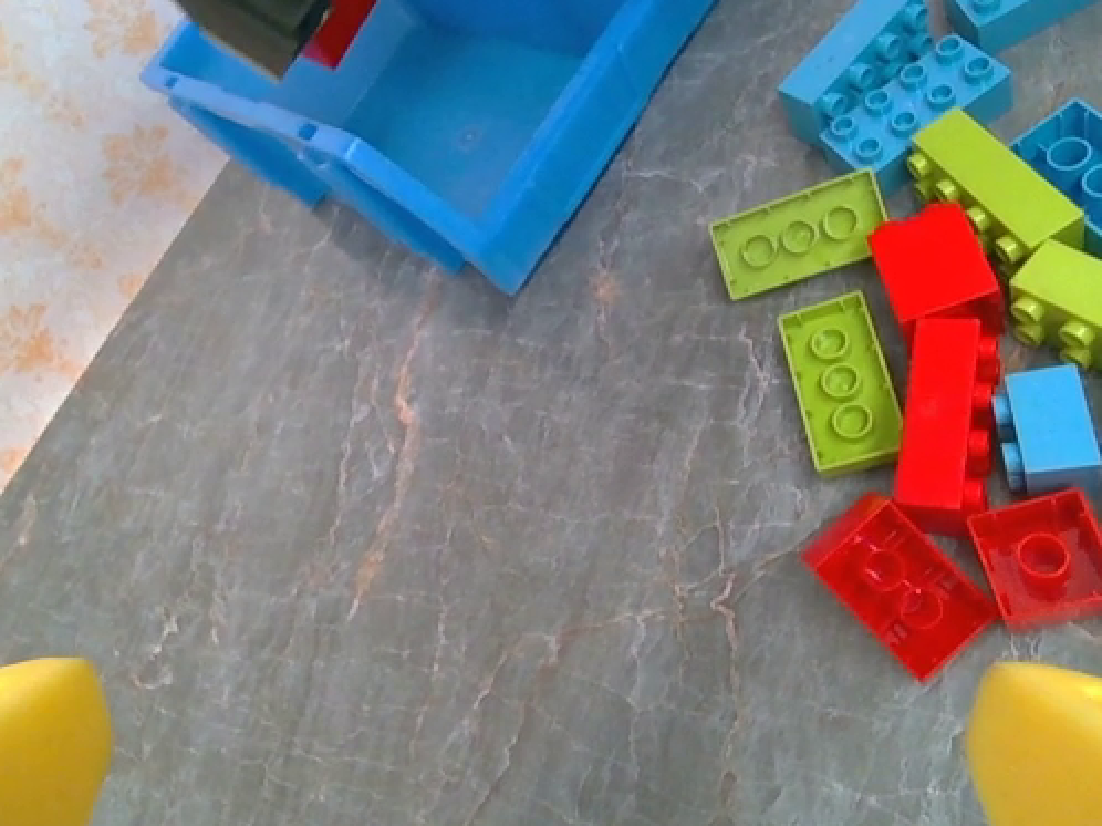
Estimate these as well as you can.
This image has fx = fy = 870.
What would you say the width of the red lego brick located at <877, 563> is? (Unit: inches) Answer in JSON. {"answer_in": 1.3}
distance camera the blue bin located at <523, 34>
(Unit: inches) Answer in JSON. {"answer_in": 18.9}
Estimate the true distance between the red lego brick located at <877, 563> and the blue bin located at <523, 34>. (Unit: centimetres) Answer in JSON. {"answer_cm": 34.4}
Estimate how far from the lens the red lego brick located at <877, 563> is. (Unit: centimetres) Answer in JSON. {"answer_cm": 26.7}
